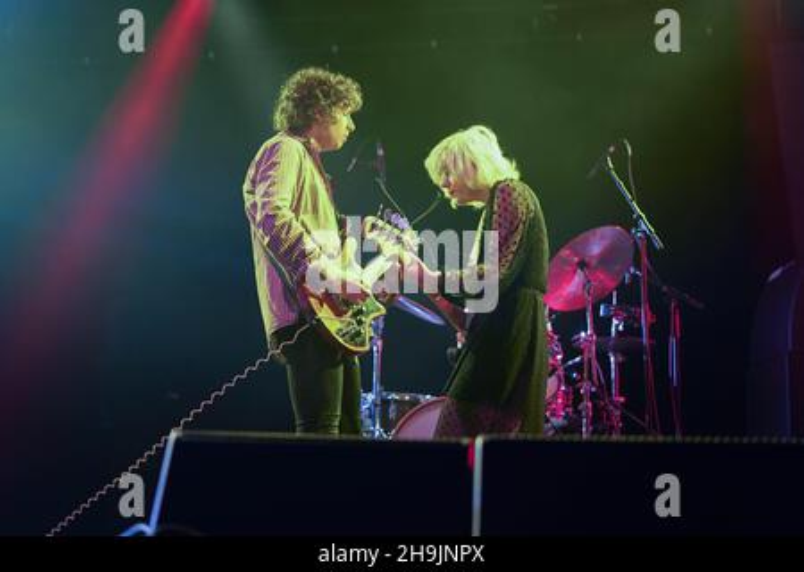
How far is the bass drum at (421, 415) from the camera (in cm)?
442.6
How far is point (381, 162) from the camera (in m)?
5.17
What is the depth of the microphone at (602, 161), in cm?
511.7
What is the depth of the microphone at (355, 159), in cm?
514.3
